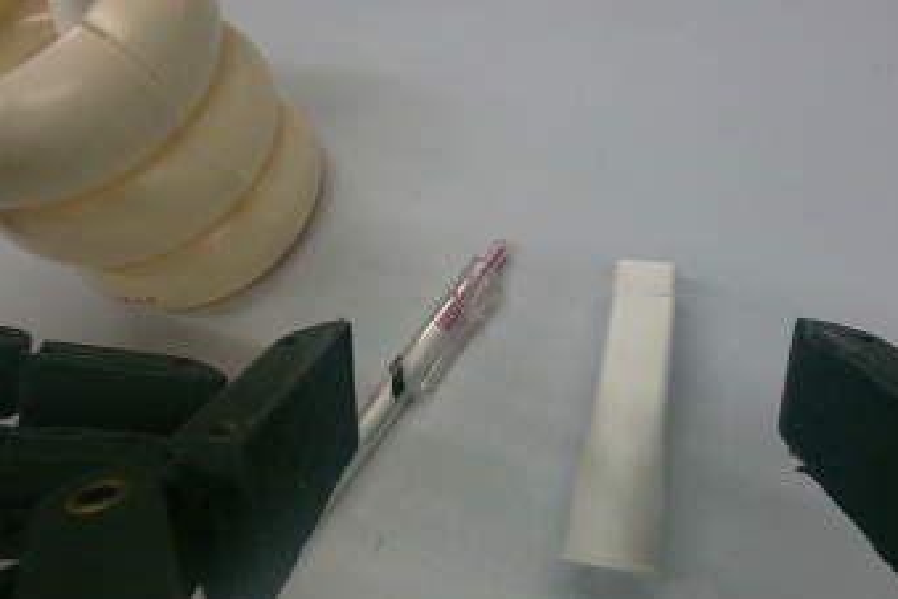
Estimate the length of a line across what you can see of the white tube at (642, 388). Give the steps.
Physical span ~ 8.6 cm
Edges: (607, 569), (667, 262)
Span in the image = sqrt((667 - 607)**2 + (569 - 262)**2) = 313 px
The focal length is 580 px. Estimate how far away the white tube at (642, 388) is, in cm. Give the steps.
Distance from the camera = focal length * physical span / span in the image = 580 * 8.6 / 313 = 15.9 cm
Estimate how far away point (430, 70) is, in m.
0.255
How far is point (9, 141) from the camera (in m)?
0.141
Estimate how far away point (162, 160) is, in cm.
16.7
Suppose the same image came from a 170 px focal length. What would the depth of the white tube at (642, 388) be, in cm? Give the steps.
Distance from the camera = focal length * physical span / span in the image = 170 * 8.6 / 313 = 4.7 cm
